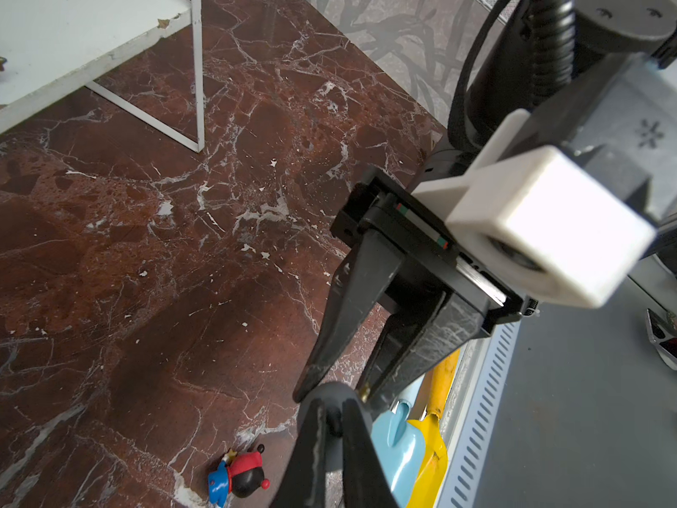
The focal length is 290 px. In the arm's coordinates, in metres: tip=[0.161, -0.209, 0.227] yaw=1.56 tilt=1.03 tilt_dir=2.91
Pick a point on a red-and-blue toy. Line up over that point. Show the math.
Red-and-blue toy: at (239, 479)
Going straight down, the gripper lands at: (251, 426)
Gap right in the image ~ -0.008 m
Gap up in the image ~ -0.035 m
Image right, in the arm's axes = (cos(yaw), sin(yaw)) = (cos(1.56), sin(1.56)) = (0.011, 1.000)
Image up, in the arm's axes = (-sin(yaw), cos(yaw)) = (-1.000, 0.011)
Move = gap right * image right + gap up * image up = -0.008 * (0.011, 1.000) + (-0.035) * (-1.000, 0.011) = (0.035, -0.008) m
New position = tip + move = (0.161, -0.209) + (0.035, -0.008) = (0.196, -0.217) m
Length of the move = sqrt(0.035**2 + (-0.008)**2) = 0.036 m
Already lined up (within 0.02 m)? 0.036 >= 0.02, so no
